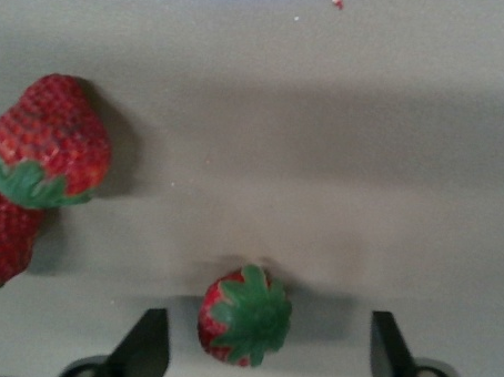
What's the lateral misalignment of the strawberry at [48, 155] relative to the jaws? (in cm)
5.8 cm left
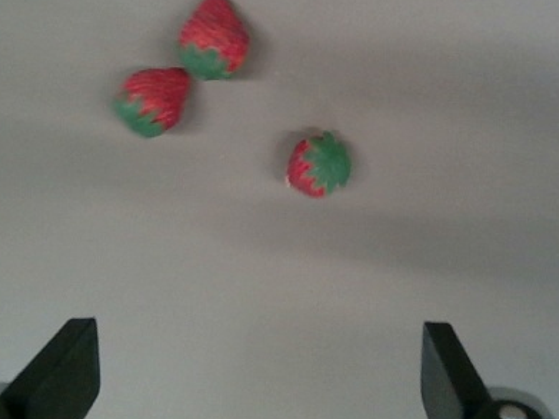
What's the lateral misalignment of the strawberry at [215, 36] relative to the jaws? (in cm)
2.6 cm left
